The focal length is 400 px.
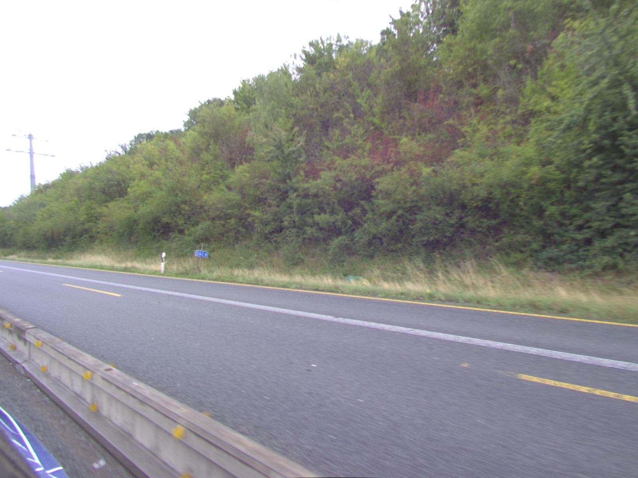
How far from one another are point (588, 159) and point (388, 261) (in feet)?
22.2

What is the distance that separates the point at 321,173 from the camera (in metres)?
19.0

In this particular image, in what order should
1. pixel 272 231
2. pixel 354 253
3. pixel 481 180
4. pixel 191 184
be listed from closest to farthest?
pixel 481 180, pixel 354 253, pixel 272 231, pixel 191 184

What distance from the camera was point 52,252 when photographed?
145ft

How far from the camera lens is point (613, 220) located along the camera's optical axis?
9442mm

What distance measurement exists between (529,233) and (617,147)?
2.94 meters

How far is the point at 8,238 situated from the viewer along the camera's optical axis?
2251 inches

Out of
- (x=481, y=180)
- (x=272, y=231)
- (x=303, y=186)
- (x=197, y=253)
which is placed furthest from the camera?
(x=197, y=253)

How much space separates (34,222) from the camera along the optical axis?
54.4m

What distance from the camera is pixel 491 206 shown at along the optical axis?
11632 millimetres

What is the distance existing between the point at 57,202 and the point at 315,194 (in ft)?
169

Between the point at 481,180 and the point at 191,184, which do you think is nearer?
the point at 481,180

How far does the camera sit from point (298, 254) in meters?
17.2

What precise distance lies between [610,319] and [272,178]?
16.9 m

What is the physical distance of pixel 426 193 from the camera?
1565 centimetres

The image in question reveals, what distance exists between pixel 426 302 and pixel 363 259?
5.57 metres

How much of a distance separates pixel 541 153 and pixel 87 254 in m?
35.5

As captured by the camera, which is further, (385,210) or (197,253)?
(197,253)

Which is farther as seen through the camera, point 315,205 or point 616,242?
point 315,205

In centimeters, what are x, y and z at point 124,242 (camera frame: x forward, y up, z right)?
(3126, -30, -1487)

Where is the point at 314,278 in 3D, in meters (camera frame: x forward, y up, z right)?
(14.98, -1.44, -0.18)

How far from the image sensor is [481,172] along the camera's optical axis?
12.1 m

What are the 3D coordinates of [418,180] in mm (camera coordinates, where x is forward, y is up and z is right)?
(14357, 2069, 3639)
